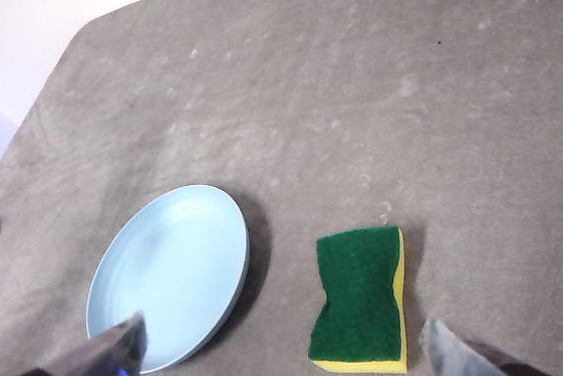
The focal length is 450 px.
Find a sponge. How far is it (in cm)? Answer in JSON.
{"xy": [358, 329], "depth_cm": 30.9}
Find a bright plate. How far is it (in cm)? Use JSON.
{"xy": [174, 266], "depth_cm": 47.5}
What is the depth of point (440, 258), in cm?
33.9
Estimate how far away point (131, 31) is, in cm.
82.5
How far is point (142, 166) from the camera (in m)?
0.602
